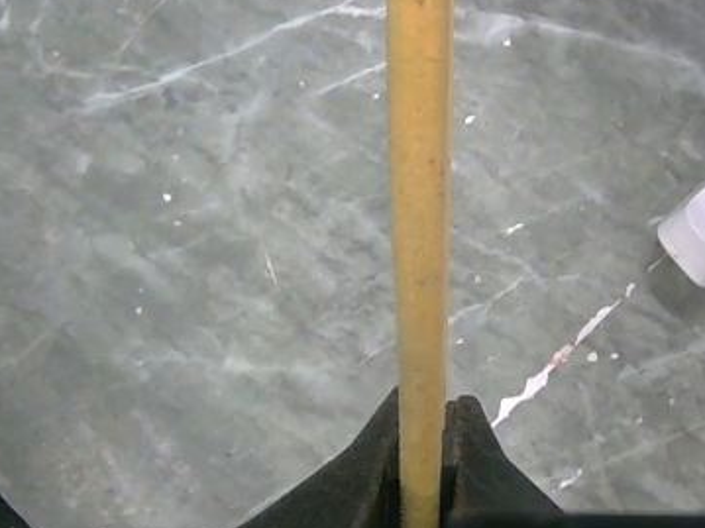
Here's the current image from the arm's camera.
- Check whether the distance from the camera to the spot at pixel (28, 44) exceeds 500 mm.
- No
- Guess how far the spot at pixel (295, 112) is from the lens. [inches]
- 12.4 in.
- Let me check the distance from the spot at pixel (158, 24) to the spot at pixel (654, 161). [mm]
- Around 205 mm, point to point.
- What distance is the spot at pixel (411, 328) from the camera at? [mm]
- Close to 85 mm.
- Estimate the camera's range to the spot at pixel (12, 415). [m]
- 0.302 m from the camera.
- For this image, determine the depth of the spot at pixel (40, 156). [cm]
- The camera is 31.8 cm from the spot at pixel (40, 156).
